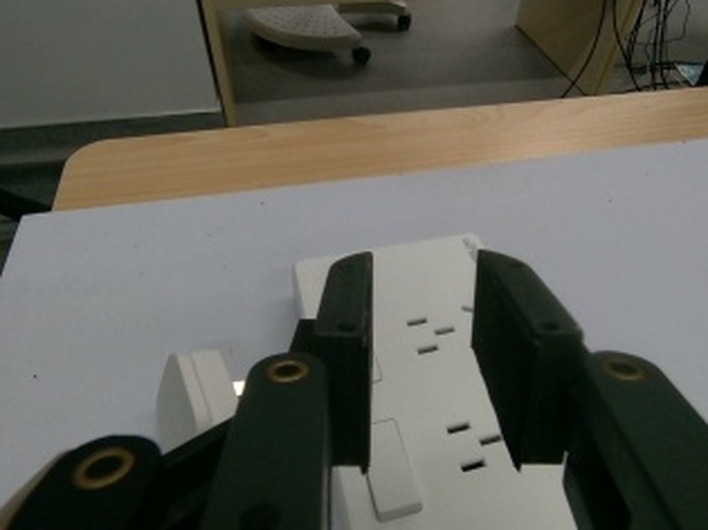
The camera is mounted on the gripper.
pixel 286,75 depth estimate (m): 1.65
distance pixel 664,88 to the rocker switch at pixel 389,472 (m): 1.84
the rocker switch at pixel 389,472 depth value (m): 0.15
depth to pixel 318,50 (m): 1.67
